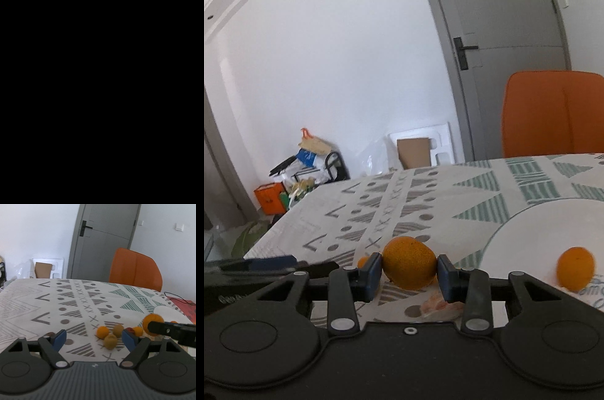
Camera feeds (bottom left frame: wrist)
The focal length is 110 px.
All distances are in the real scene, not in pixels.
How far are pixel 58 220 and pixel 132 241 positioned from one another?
1121mm

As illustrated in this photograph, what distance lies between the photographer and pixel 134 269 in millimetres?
753

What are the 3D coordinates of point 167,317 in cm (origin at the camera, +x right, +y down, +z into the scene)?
(22.2, 4.8, 30.8)

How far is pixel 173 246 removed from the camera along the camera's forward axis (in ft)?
2.792

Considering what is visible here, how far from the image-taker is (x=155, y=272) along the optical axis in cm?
76.7

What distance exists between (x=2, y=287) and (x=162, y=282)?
6.410ft

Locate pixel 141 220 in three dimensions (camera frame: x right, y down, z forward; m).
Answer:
(0.647, -1.214, 1.245)

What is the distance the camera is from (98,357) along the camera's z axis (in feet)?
0.578

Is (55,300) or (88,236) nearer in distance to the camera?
(55,300)

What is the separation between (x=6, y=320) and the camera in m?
0.178

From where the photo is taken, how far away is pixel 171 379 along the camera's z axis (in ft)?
0.127

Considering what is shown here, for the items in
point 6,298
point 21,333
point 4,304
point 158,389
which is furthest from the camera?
point 6,298

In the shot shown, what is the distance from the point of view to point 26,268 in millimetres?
1161

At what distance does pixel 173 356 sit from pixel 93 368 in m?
0.055

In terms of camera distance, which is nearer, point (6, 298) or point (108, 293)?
point (6, 298)

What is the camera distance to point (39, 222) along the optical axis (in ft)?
3.389

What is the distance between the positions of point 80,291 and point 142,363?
30.7cm

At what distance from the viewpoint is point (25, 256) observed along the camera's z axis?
122.6cm

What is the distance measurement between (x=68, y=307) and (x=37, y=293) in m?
0.114

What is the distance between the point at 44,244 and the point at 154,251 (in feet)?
4.563

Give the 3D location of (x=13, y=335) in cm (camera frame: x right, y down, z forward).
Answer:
(-15.7, 6.1, 15.7)

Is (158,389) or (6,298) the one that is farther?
(6,298)

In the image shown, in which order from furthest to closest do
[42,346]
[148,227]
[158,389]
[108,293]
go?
[148,227] > [108,293] > [42,346] > [158,389]
